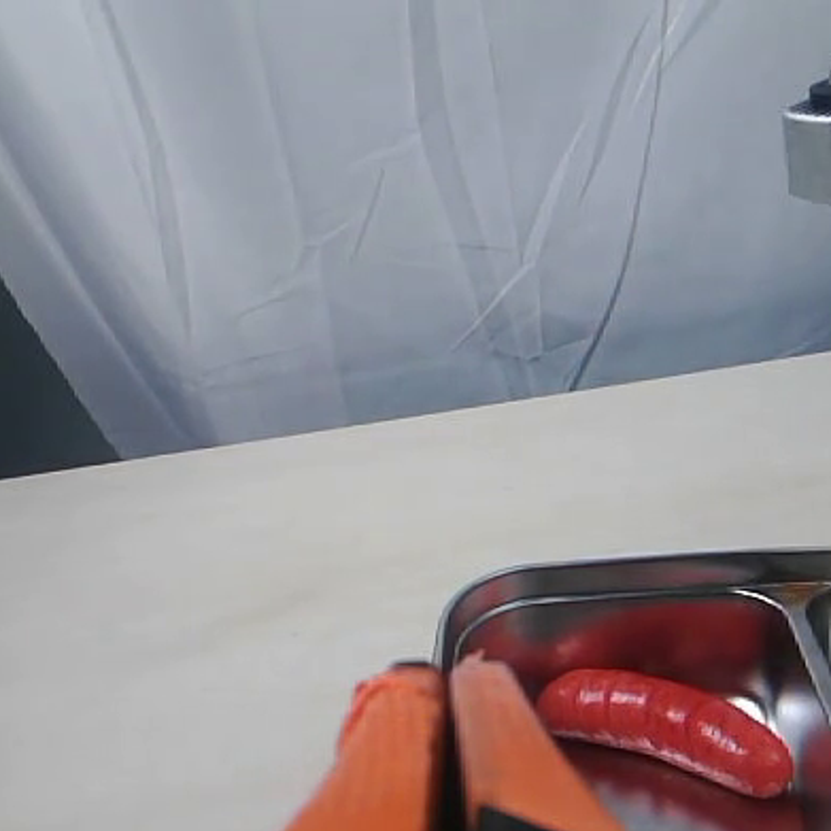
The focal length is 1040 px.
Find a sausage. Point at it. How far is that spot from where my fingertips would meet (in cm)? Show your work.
Where the fingertips would meet: pixel (449, 742), depth ≈ 12.0 cm
Sausage: pixel (623, 710), depth ≈ 39.3 cm
Forward = object depth − fingertip depth = 39.3 − 12.0 = 27.3 cm
Right of the fingertips ≈ 6.9 cm
Down from the fingertips ≈ 6.1 cm
Distance = √(forward² + right² + down²) = √(27.3² + 6.9² + 6.1²) = 28.8 cm
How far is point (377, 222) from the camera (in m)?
0.744
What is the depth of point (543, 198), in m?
0.753
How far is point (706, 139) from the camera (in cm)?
74.7
